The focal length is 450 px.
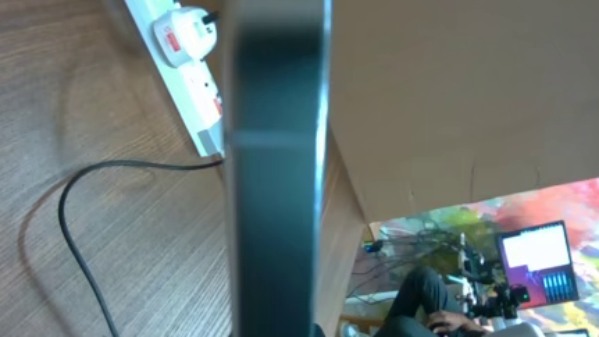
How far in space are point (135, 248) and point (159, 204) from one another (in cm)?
5.3

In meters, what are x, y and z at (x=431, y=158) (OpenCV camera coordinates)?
(0.247, -0.019, 0.862)

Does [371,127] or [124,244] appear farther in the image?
[371,127]

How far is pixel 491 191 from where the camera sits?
0.861 m

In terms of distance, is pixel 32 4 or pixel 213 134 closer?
pixel 32 4

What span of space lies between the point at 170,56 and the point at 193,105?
0.056m

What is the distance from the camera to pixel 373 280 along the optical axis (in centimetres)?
249.4

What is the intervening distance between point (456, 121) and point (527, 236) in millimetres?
1862

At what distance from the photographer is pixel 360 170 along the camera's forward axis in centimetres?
92.3

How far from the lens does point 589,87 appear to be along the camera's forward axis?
0.729 m

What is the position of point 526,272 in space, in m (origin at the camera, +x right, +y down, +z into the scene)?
(1.188, 0.546, 2.393)

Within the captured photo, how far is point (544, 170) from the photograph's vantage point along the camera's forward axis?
0.813 m

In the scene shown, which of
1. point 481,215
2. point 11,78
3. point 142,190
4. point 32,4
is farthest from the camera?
point 481,215

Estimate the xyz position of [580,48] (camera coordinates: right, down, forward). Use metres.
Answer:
(0.426, -0.183, 0.707)

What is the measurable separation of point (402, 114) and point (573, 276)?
2.070m

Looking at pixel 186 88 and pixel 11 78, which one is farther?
pixel 186 88

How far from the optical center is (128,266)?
1.212ft

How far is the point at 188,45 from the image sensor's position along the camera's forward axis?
1.406 ft

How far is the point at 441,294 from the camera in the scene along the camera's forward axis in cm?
183.7

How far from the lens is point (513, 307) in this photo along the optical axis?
6.433ft

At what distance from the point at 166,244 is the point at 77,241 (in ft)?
0.317

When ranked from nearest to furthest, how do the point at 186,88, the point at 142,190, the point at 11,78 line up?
the point at 11,78
the point at 142,190
the point at 186,88

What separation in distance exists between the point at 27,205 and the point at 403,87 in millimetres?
648
